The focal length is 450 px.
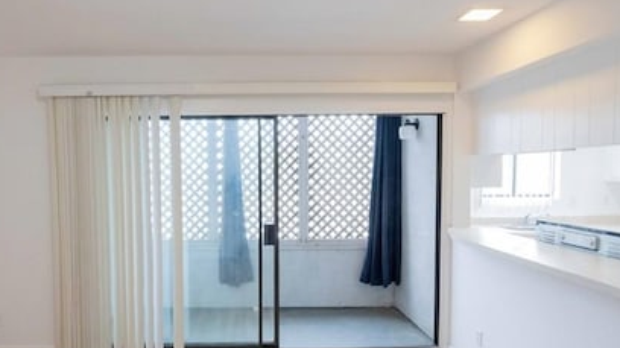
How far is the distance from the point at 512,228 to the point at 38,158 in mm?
3761

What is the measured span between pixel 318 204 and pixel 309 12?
2.78 m

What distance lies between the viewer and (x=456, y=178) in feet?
12.5

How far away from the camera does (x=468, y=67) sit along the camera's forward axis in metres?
3.64

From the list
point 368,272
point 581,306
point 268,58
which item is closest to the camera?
point 581,306

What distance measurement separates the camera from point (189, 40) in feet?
10.2

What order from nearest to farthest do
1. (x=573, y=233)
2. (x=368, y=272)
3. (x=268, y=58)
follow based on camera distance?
(x=573, y=233) < (x=268, y=58) < (x=368, y=272)

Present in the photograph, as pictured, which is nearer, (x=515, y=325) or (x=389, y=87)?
(x=515, y=325)

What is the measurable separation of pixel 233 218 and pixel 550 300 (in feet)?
7.34

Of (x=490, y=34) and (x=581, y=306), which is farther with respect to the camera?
(x=490, y=34)

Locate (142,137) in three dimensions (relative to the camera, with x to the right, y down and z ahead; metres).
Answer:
(-1.33, -0.29, 3.42)

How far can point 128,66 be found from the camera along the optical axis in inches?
136

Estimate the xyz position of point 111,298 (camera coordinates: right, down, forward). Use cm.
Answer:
(-160, 100, 340)

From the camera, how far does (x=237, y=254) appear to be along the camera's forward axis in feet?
12.2

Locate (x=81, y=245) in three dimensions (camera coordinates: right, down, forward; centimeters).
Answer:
(-183, 57, 336)

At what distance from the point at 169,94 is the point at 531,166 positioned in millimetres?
3177

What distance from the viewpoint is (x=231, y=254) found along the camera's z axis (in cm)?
371

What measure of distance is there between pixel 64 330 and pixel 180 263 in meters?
1.07

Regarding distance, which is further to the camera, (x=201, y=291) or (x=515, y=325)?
(x=201, y=291)

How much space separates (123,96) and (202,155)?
2.53 ft

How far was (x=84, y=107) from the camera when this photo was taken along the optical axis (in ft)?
11.0

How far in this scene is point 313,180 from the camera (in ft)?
17.0

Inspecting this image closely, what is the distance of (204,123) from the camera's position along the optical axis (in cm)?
365
